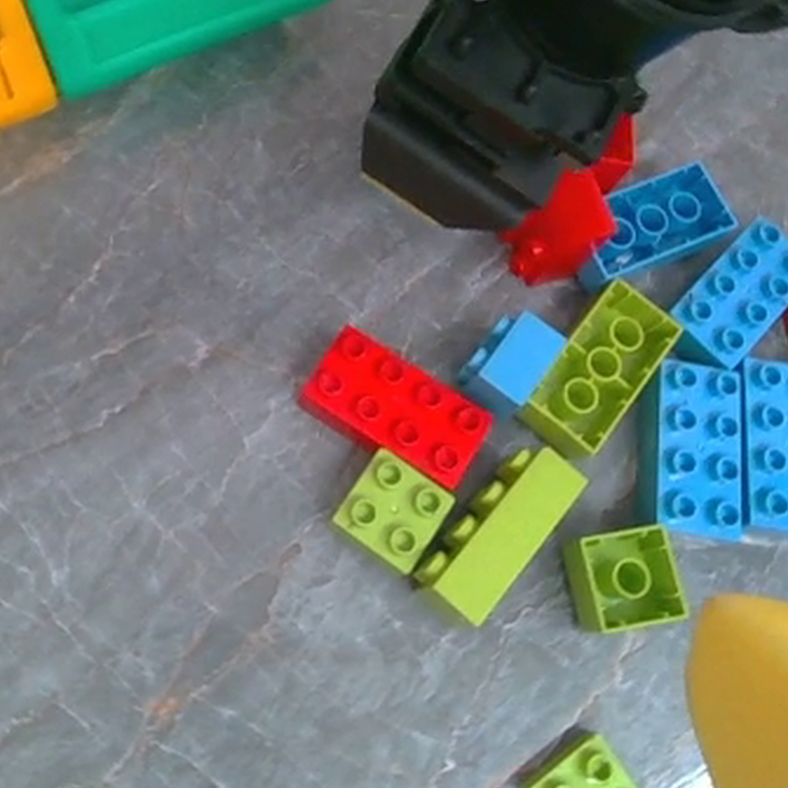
Query: If the image is given a quarter turn counterclockwise, would the lime green lego located at <625, 338> end up above or below the red lego located at <362, 390>?
Result: Above.
Query: For the lime green lego located at <625, 338> to be kept by the crop, which half of the frame should be trimmed off, left or right?
Result: Left.
Query: From the camera's view, which of the two is not the leftmost: the blue brick located at <737, 301> or the red lego located at <362, 390>?
Result: The blue brick.
Query: Were the blue brick located at <737, 301> exchanged with an item placed at the very middle of the picture, in which direction, left or right, would the item be carried?
Result: Right.
